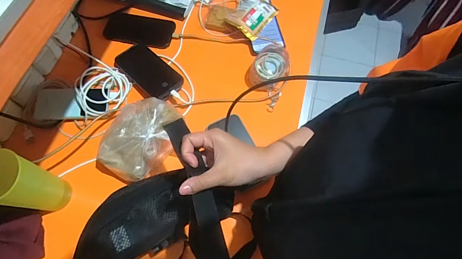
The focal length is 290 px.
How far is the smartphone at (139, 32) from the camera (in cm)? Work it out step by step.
Opposite edges: (105, 24), (172, 36)
True span across the line of sight ~ 16.2 cm
Apparent span = sqrt((172 - 105)**2 + (36 - 24)**2) = 68 px
Depth = focal length * true span / apparent span = 290 * 16.2 / 68 = 69.1 cm
